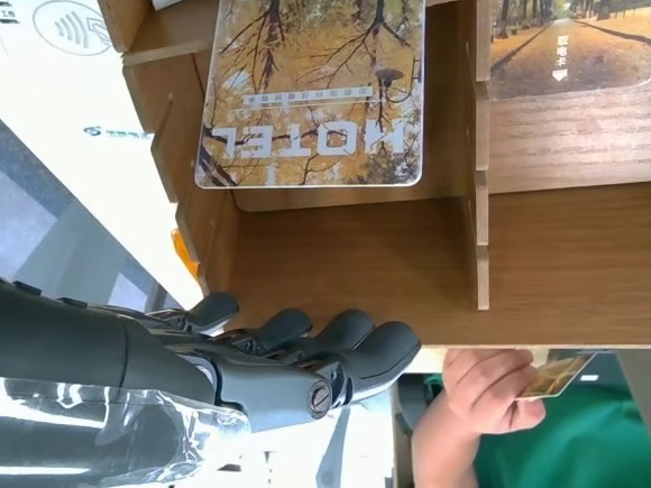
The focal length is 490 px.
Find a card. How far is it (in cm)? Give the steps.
Position in the image: (313, 106)
Endpoints: (210, 68), (422, 68)
Size in the image = 422 - 210 = 212 px
Real size ≈ 5.4 cm
Depth = focal length * real size / size in the image = 490 * 5.4 / 212 = 12.5 cm
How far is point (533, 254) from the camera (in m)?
0.17
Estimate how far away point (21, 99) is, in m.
0.29
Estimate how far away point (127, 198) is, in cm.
36.2
